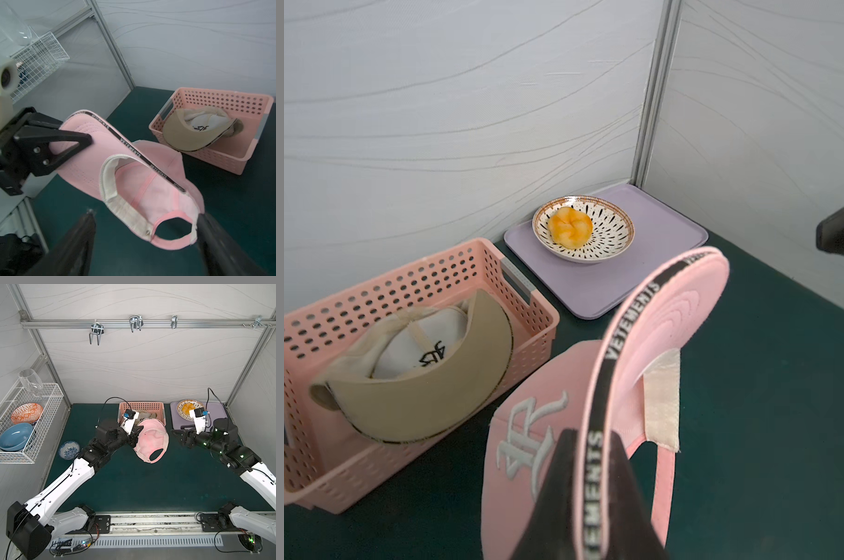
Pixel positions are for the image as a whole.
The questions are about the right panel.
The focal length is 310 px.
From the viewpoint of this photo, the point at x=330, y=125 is 40 centimetres away.
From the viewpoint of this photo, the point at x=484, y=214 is 62 centimetres away.
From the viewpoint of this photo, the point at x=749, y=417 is 41 centimetres away.
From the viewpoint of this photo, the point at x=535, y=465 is 14 centimetres away.
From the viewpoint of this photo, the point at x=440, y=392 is 33 centimetres away.
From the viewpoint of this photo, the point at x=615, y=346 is 9 centimetres away.
